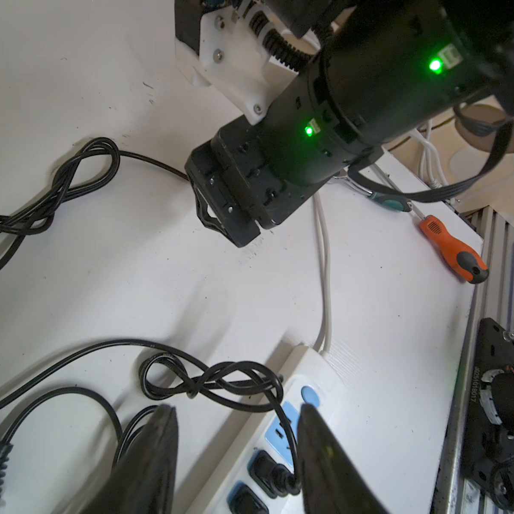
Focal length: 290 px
(1) Would a sideways shift to the camera's right take the gripper toward or away from the power strip?
[A] away from
[B] toward
Solution: [B] toward
(2) Treated as a south-up map, would the power strip lie to the south of the black plug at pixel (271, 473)?
[A] yes
[B] no
Solution: [A] yes
